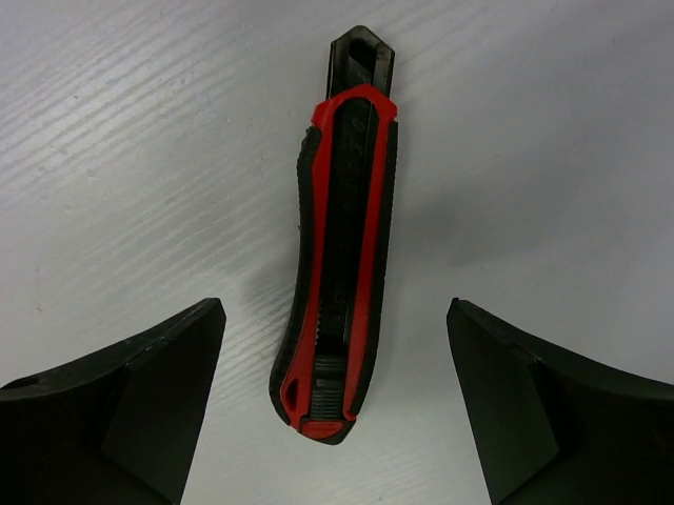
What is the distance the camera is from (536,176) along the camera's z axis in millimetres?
154

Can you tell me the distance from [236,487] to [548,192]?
0.647 ft

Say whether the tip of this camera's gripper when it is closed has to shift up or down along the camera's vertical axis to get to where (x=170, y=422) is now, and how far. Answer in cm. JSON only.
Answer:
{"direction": "down", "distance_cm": 2.2}

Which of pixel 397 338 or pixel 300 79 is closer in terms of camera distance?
pixel 300 79

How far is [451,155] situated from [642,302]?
0.349 feet

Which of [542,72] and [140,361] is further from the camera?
[542,72]

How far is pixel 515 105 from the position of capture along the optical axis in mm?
146

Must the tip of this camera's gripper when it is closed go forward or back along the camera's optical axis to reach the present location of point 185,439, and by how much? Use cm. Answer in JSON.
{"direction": "back", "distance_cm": 3.5}

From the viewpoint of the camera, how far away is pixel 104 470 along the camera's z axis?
75 mm

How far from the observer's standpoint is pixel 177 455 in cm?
10.9

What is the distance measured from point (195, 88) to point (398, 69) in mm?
70

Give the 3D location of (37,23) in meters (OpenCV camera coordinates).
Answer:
(-0.097, -0.075, 0.135)

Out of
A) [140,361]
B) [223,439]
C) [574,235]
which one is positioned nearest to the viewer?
[140,361]

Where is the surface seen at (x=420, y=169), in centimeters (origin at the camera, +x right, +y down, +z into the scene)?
(3.2, -3.0, 15.3)

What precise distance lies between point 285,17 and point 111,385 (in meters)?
0.120

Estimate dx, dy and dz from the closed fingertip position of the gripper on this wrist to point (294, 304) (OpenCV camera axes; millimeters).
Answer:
(-15, -1, 5)

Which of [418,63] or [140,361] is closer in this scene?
[140,361]

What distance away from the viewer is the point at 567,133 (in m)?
0.149

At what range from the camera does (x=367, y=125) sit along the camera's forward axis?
0.134 meters

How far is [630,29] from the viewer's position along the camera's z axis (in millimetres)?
138

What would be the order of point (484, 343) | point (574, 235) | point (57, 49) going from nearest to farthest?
1. point (484, 343)
2. point (57, 49)
3. point (574, 235)

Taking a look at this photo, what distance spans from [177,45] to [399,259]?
0.110m

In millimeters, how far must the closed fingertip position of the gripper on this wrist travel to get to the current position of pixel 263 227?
41

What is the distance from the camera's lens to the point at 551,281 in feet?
0.554

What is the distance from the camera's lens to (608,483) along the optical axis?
2.52 inches

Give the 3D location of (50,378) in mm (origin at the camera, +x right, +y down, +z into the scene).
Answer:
(-54, 24, 78)
